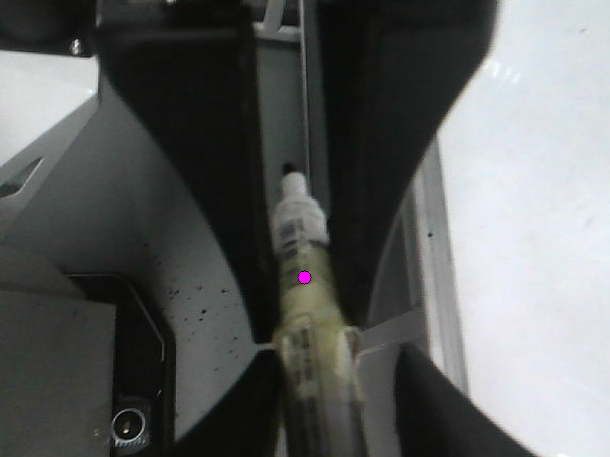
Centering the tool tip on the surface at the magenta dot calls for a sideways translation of 0.4 in left.
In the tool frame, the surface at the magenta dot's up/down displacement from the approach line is 1.0 in up.
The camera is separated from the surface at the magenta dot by 4.4 in.
